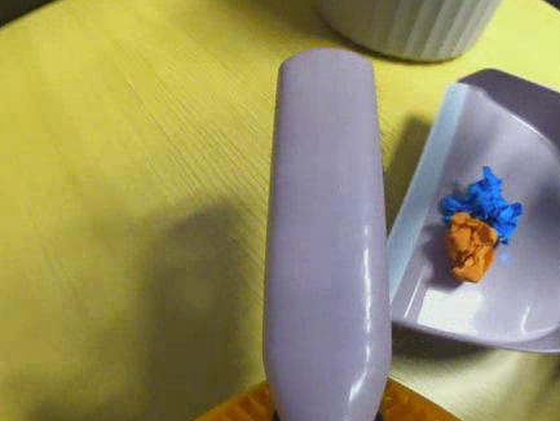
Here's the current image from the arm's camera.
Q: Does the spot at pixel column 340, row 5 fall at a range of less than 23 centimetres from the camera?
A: No.
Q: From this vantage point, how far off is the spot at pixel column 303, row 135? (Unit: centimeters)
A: 12.7 centimetres.
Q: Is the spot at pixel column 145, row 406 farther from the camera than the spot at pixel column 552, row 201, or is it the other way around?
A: The spot at pixel column 552, row 201.
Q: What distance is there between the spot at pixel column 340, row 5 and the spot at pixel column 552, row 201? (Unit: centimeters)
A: 23.7 centimetres.
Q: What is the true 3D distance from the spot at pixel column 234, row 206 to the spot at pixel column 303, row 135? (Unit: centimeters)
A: 12.8 centimetres.
